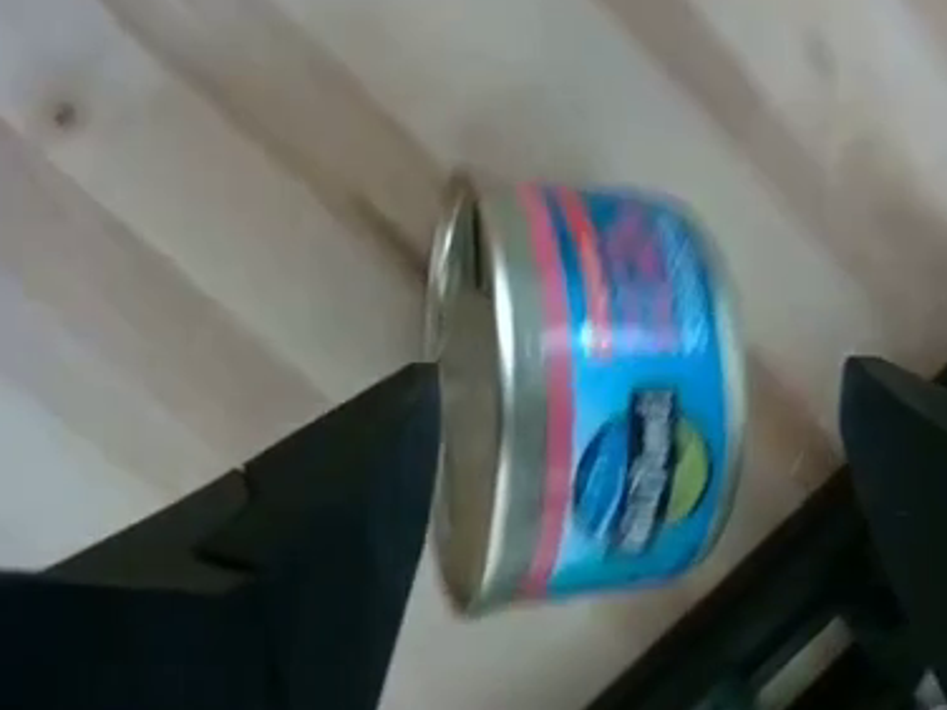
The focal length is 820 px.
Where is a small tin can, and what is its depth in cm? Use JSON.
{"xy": [585, 396], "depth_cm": 12.2}
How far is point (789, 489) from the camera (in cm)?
23.9
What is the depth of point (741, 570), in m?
0.239
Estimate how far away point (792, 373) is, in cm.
23.0
